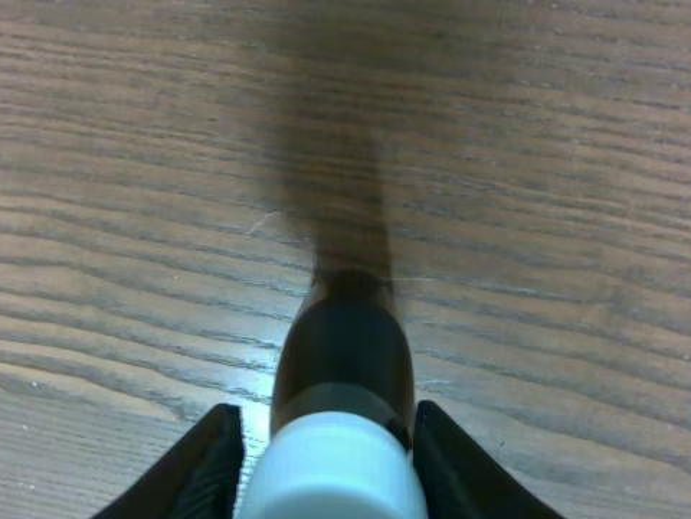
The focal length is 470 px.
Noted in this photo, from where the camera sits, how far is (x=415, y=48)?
0.527ft

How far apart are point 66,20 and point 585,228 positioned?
19.9 centimetres

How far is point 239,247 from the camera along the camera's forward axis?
0.562ft

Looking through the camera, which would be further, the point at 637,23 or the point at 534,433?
the point at 534,433

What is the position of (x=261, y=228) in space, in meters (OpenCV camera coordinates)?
(-0.031, -0.011, 0.170)

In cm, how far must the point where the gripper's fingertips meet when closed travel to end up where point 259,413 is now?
9.3

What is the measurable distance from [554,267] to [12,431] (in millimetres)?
224

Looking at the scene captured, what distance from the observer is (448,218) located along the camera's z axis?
6.63 inches

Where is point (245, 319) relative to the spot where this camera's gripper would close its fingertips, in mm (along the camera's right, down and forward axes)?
(-31, -11, 80)

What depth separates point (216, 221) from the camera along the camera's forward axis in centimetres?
17.0

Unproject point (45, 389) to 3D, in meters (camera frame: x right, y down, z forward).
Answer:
(-0.122, 0.053, 0.181)

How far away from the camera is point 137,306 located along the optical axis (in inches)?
6.89

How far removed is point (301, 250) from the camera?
0.171 meters

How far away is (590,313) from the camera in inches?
6.79

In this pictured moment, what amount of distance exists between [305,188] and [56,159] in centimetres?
9.5

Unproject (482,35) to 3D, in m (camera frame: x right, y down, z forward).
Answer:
(0.046, -0.075, 0.160)

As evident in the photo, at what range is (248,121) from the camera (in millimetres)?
165

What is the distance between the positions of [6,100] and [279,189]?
0.109 meters

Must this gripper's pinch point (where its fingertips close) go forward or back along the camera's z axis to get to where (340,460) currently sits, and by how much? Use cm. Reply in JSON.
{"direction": "back", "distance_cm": 2.5}

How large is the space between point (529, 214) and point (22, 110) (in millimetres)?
189

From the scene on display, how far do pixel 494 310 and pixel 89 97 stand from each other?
0.547ft

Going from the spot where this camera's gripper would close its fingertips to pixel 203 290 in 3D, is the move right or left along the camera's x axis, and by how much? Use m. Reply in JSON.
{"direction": "left", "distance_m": 0.046}

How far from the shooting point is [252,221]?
17.0 cm
